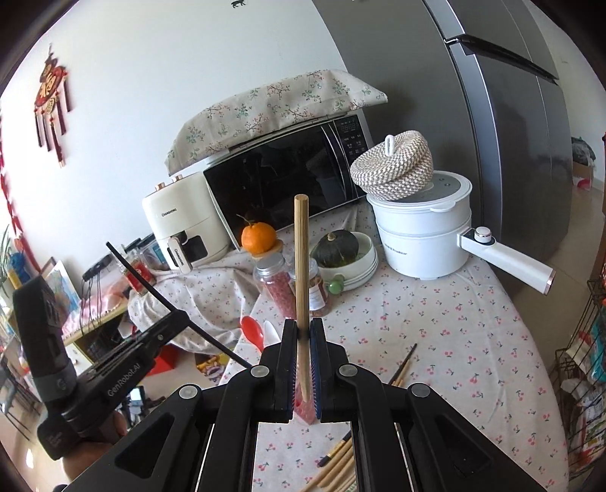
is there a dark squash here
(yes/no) Yes.
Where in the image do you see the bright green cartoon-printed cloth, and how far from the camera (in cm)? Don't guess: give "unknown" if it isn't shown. unknown
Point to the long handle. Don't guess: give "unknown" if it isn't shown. (x=504, y=261)
